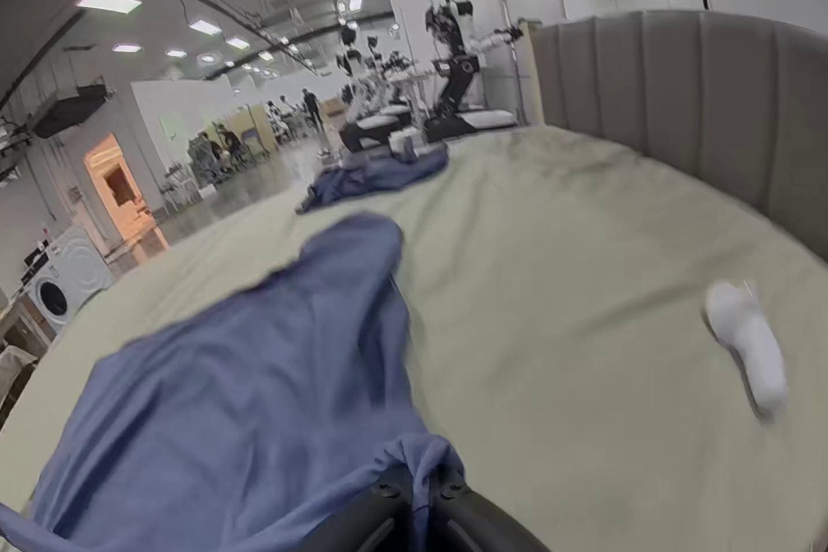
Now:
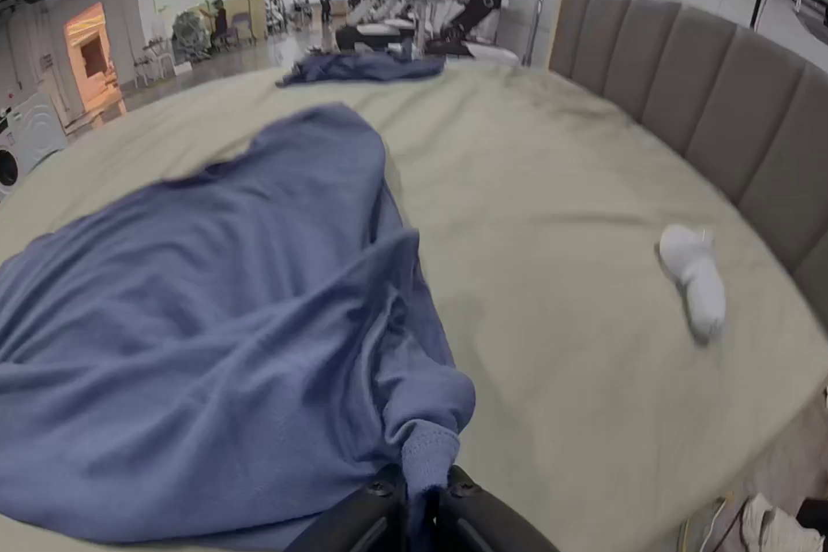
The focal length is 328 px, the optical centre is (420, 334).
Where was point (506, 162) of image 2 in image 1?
[536, 262]
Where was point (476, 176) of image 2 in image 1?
[511, 291]
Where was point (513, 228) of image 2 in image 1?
[559, 348]
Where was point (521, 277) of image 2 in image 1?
[577, 407]
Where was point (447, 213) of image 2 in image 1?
[491, 348]
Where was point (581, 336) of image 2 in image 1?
[645, 457]
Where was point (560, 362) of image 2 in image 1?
[627, 494]
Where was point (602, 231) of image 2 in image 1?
[648, 317]
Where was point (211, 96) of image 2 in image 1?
[235, 230]
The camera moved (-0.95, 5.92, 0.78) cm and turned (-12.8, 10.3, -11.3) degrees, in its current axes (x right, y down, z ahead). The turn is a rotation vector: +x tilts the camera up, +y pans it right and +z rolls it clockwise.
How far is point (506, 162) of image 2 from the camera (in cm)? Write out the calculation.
Match in image 1: (536, 262)
Lens distortion: too large to triangulate
Depth: about 32.9 cm
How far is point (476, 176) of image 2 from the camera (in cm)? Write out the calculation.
Match in image 1: (511, 291)
Lens distortion: too large to triangulate
Depth: about 30.2 cm
